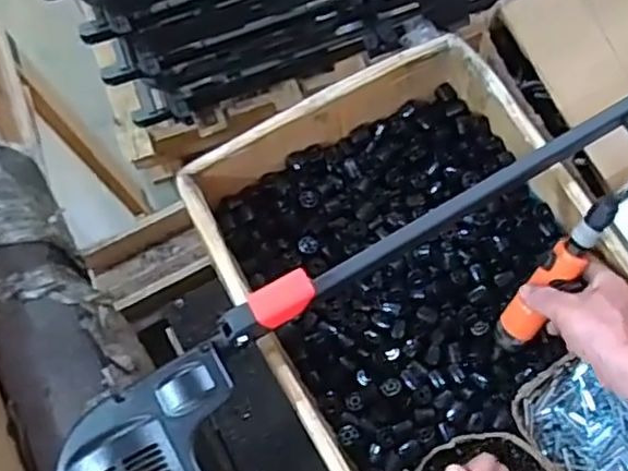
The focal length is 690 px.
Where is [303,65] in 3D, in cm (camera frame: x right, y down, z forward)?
(-1.9, -39.8, 167.3)

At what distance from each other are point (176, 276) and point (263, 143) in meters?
0.236

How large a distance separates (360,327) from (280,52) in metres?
1.036

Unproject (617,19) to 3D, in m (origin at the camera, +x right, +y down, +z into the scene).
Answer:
(0.349, -0.250, 0.773)

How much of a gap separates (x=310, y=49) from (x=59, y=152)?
69.7cm

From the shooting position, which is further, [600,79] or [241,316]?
[600,79]

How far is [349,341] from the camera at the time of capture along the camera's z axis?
76.1 centimetres

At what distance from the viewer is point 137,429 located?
23.08 inches

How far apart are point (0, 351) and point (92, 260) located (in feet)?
0.904

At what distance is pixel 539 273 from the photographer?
67.7 centimetres

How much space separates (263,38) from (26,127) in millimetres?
685

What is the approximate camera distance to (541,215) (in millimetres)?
757

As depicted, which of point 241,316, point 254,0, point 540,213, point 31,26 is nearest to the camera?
point 241,316

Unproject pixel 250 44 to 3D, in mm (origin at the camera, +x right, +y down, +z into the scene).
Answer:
(-137, -427, 1609)

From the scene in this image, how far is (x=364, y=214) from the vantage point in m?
0.780

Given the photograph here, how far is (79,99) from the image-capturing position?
2117 mm

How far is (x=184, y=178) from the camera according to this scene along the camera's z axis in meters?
0.733

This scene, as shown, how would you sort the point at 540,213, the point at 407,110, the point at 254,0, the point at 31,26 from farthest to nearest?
the point at 31,26, the point at 254,0, the point at 407,110, the point at 540,213

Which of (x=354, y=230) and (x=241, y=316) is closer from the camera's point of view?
(x=241, y=316)

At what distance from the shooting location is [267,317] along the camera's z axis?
0.583 meters

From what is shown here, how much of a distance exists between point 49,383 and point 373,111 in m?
0.445

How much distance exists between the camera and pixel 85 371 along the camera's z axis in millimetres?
666

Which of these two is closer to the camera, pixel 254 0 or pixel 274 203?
pixel 274 203
